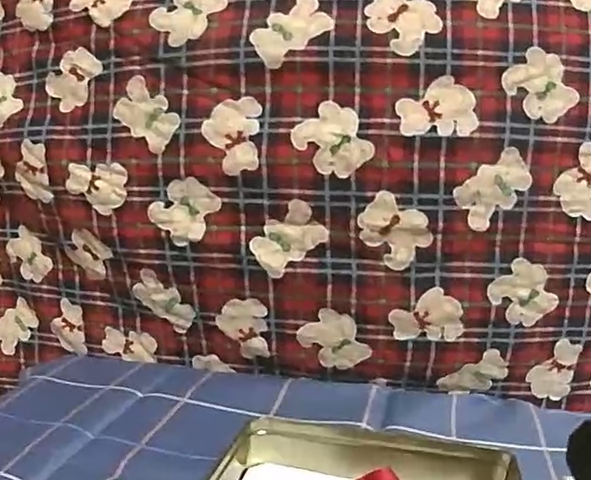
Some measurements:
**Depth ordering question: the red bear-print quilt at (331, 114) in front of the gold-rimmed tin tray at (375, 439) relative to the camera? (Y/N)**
N

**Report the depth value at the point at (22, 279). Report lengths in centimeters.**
62.2 cm

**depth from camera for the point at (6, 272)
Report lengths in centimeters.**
62.5 cm

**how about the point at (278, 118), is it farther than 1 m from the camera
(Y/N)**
N

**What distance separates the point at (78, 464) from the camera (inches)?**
14.5 in

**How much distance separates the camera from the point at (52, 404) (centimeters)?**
47.2 cm

